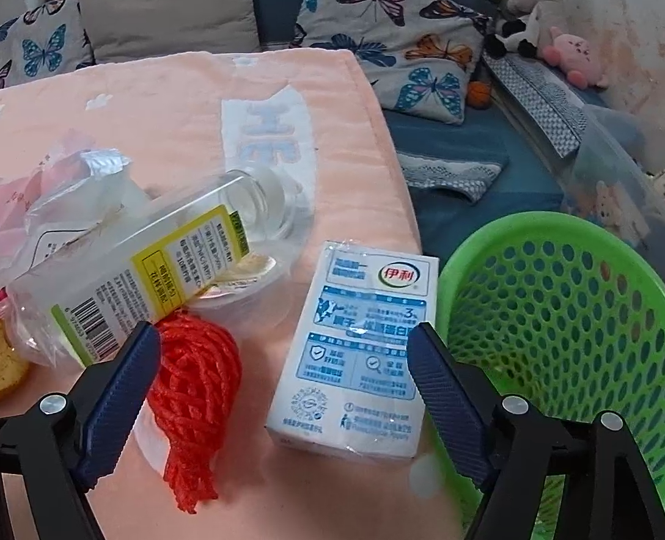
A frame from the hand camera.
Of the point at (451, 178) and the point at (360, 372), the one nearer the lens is the point at (360, 372).
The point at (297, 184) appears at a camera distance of 293 mm.
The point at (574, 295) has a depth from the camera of 304 mm.
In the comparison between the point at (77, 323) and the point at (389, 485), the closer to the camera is the point at (77, 323).
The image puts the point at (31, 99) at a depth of 395 mm.
